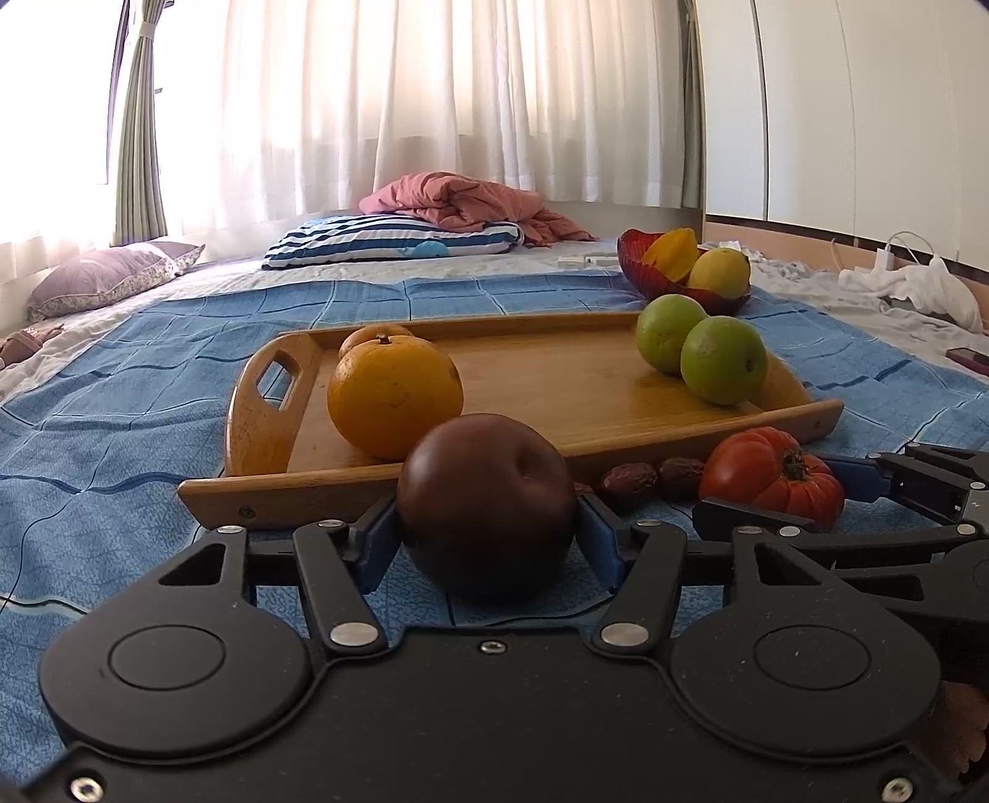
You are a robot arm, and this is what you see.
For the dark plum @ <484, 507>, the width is 2.1 in.
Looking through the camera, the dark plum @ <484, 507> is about 4.8 in away.
